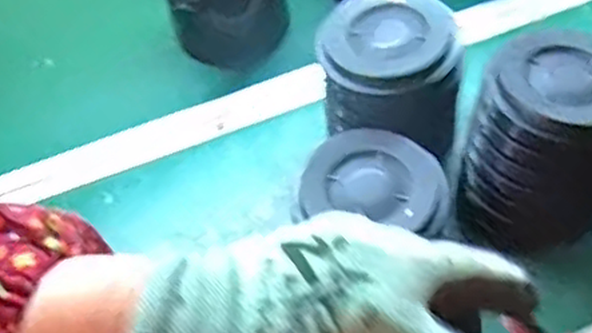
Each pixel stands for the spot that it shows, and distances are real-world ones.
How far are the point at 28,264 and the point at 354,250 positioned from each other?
117mm

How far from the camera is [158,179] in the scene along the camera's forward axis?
2.486 feet

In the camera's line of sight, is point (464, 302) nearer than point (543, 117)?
Yes

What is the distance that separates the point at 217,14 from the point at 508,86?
1.127 feet

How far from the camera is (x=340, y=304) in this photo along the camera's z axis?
0.24m

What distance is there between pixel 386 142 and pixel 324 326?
396mm

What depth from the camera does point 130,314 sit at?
0.861 ft

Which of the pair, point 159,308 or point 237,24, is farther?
point 237,24

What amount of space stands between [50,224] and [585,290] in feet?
1.53

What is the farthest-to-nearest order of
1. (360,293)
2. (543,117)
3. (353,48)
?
(353,48)
(543,117)
(360,293)

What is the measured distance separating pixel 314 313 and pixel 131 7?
0.72 m

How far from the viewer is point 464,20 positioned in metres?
0.79

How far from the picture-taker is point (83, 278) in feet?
0.92

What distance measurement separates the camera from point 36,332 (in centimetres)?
26.3

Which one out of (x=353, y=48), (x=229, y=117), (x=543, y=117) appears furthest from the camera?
(x=229, y=117)

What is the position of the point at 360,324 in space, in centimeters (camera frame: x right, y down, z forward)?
(2.0, 4.8, 23.2)

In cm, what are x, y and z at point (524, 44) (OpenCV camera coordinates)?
(18.2, -9.7, 59.7)

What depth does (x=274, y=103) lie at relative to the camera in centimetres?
76.9

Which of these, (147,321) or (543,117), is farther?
(543,117)

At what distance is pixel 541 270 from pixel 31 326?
1.581 feet

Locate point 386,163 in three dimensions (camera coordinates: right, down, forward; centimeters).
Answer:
(7.5, -0.2, 62.0)

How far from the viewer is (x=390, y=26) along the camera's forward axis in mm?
657

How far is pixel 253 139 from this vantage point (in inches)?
30.49
